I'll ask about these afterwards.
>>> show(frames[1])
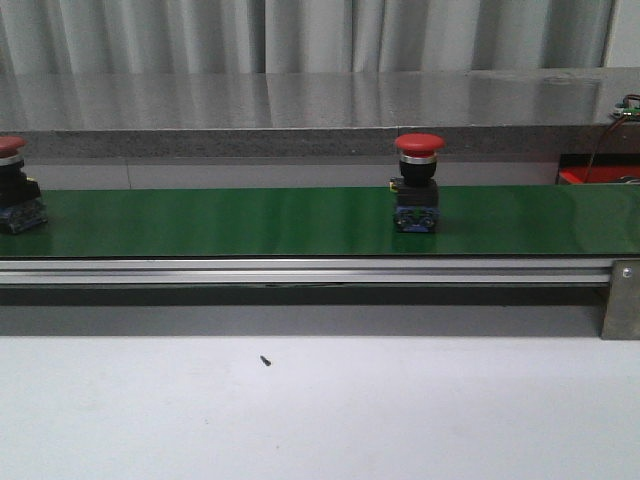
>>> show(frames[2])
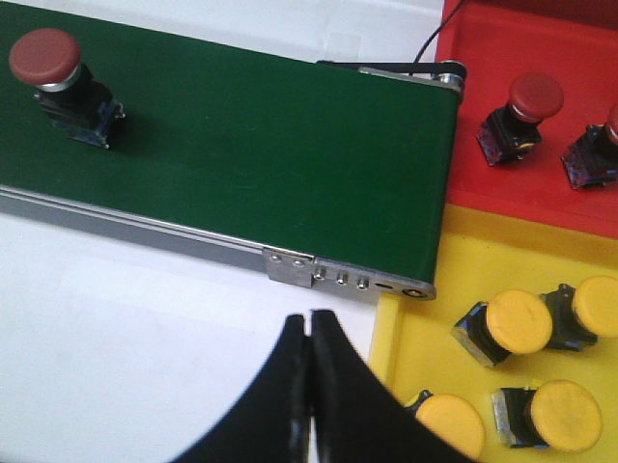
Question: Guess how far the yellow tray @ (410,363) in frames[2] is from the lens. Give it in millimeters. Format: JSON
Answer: {"answer_mm": 343}

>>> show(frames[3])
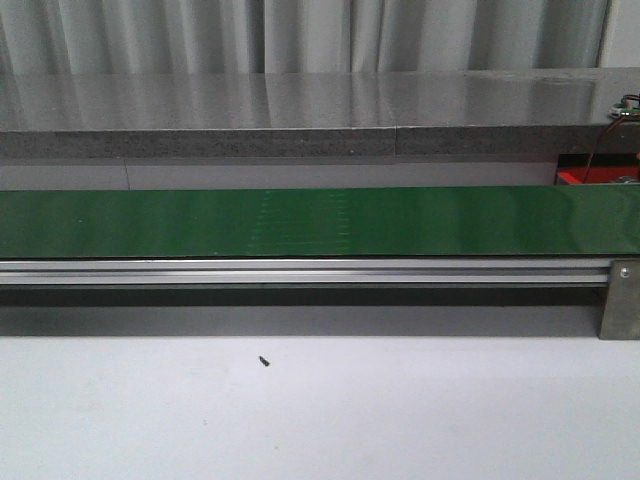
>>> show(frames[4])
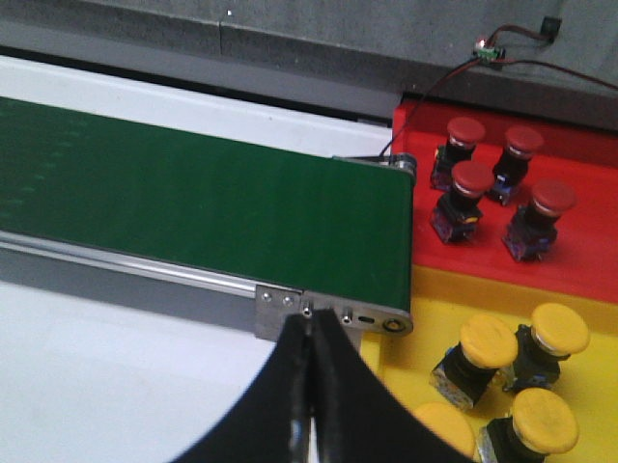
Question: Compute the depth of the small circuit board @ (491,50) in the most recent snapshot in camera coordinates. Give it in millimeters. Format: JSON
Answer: {"answer_mm": 521}

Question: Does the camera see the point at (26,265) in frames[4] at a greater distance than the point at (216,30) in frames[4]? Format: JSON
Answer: {"answer": false}

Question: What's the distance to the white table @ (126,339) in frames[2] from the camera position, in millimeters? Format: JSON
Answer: {"answer_mm": 350}

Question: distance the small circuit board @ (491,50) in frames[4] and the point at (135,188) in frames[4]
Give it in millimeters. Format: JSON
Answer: {"answer_mm": 398}

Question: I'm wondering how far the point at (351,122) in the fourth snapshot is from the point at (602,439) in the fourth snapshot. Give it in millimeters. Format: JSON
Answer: {"answer_mm": 411}

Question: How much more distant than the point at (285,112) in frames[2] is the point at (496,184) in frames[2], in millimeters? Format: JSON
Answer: {"answer_mm": 54}

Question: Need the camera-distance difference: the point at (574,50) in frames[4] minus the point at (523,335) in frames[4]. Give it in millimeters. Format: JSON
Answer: {"answer_mm": 214}

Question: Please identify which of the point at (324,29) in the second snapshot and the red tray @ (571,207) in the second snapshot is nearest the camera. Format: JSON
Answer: {"answer": "red tray @ (571,207) in the second snapshot"}

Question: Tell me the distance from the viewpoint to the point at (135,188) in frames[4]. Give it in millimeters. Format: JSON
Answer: {"answer_mm": 388}

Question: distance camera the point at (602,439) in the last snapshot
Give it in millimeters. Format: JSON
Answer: {"answer_mm": 351}

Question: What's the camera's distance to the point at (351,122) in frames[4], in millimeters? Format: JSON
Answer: {"answer_mm": 600}

